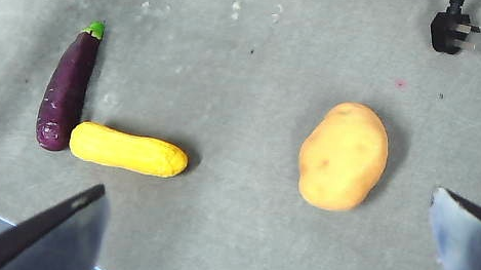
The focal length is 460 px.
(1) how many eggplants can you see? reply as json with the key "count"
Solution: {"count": 1}
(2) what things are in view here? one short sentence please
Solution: there's a purple eggplant, a long yellow vegetable that looks like corn, a potato, a black plug and parts of the gripper.
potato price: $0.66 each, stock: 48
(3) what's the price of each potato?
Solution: $0.66 each
(4) Robot, is the long yellow corn cob at [128, 149] under 160 mm from your finger tips? Return a boolean.
Solution: false
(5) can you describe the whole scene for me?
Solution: a few vegetables, or toy ones, are spread out on a grey, slightly marked surface. a purple one and a yellow one lie close together on the left, and a tan potato sits by itself to the right. a black plug is in the top right corner, and blurry gripper fingers poke in at the lower left and right edges.
